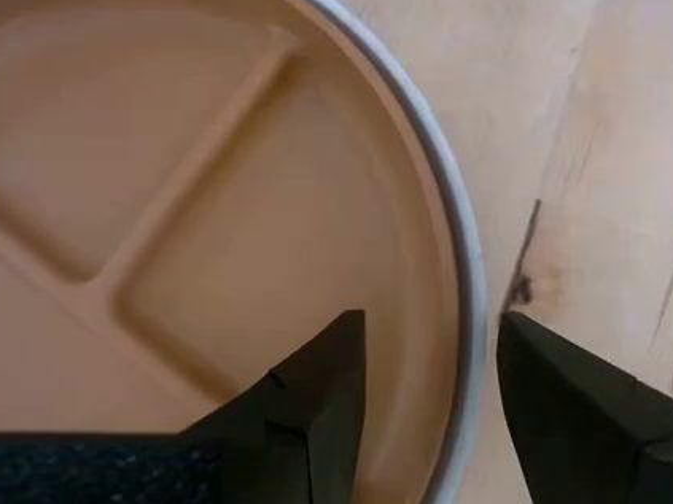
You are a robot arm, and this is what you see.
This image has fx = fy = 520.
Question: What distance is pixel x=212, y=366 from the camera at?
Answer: 13.8 centimeters.

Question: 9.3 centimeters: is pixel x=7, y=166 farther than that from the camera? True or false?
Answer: True.

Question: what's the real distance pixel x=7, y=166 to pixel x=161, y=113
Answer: 4.7 centimeters.

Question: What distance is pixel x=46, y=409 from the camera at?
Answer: 14.5 centimeters.

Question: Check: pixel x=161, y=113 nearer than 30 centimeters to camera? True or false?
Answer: True.

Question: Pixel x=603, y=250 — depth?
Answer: 14.4 centimeters.

